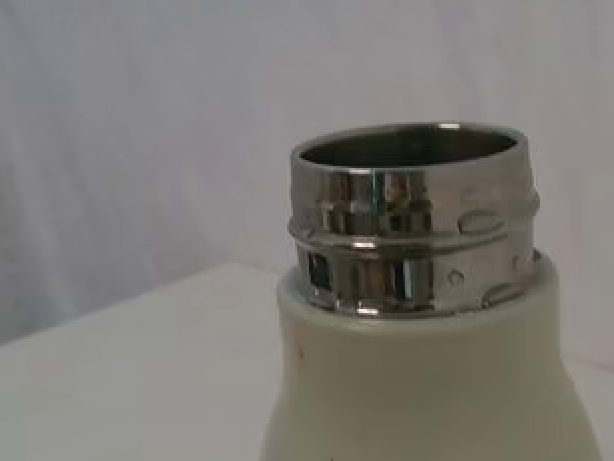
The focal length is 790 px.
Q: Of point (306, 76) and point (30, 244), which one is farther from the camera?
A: I think point (30, 244).
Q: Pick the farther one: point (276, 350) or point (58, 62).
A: Point (58, 62) is farther.
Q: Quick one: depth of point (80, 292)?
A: Depth: 101.2cm.
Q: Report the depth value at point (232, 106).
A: It's roughly 70.7cm from the lens.
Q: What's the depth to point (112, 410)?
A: Estimated at 54.3cm.
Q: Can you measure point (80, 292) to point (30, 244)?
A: Best guess: 9.1cm.
